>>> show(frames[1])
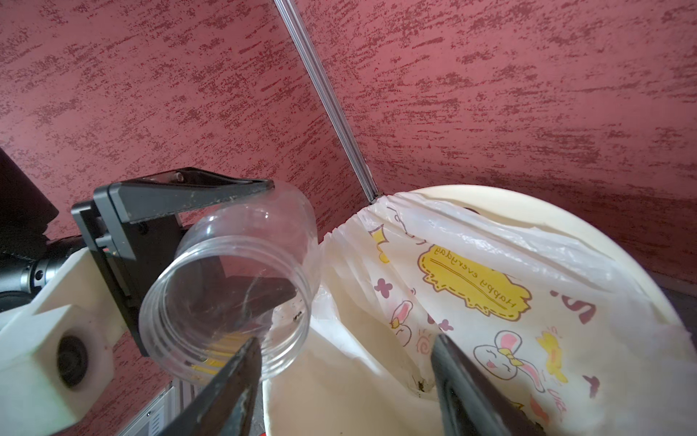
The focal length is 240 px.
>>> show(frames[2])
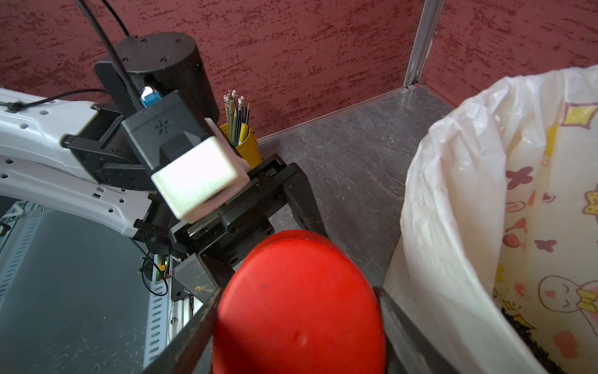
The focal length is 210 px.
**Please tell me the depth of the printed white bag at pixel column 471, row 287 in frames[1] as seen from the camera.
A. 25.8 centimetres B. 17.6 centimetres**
A.

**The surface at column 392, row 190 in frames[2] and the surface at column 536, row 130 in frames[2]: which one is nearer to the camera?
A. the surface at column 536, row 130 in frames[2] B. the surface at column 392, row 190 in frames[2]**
A.

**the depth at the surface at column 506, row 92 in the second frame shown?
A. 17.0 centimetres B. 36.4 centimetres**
A.

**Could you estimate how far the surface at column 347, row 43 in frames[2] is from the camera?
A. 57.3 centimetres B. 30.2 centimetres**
A.

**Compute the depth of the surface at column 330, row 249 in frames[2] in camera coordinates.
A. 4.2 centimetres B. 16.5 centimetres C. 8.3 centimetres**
C.

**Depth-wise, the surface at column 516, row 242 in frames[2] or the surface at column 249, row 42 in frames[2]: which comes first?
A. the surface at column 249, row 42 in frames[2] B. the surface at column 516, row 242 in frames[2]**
B.

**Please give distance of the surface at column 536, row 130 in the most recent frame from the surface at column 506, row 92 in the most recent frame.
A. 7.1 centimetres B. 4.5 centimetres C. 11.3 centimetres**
B.

